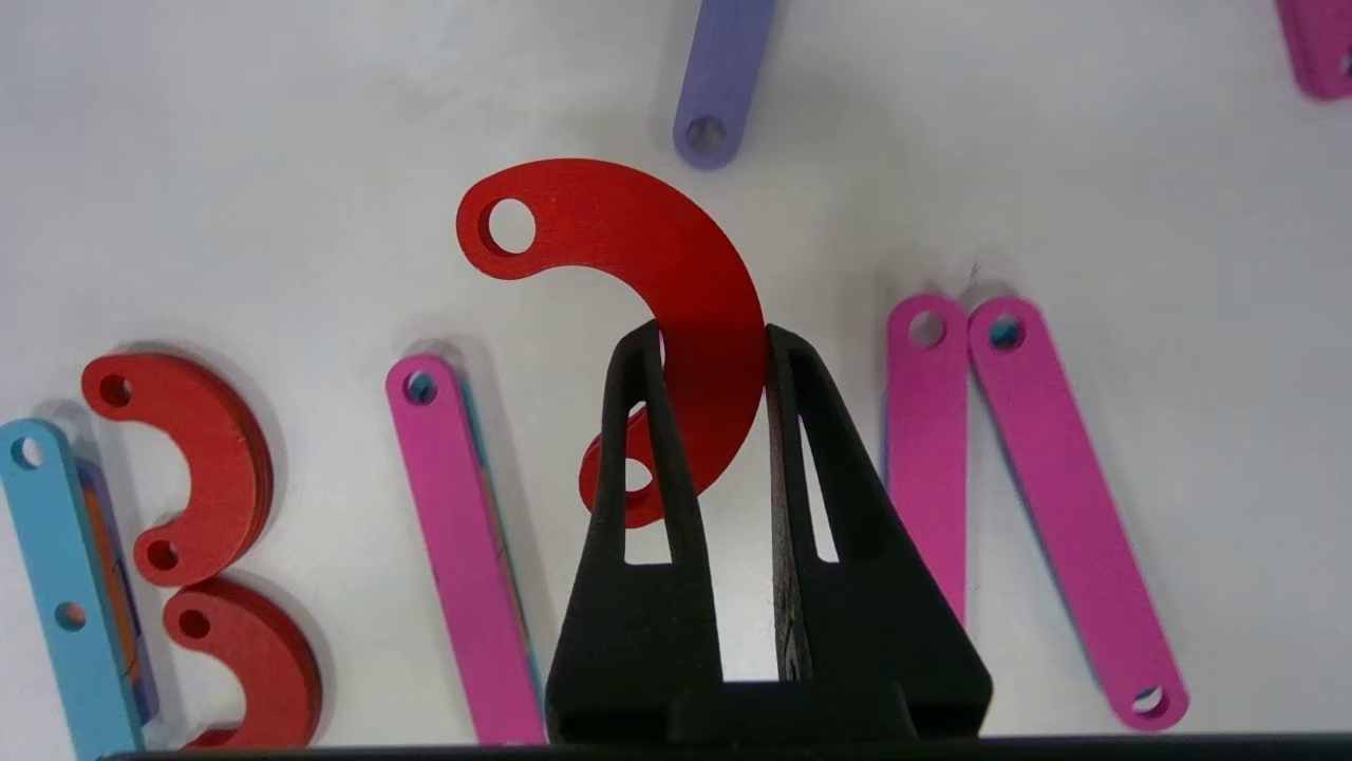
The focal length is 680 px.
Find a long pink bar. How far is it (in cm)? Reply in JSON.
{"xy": [434, 431], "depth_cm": 18.6}
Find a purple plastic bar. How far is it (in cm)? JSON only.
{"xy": [720, 67], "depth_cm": 17.3}
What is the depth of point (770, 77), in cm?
17.9
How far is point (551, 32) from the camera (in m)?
0.18
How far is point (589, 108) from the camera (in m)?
0.18
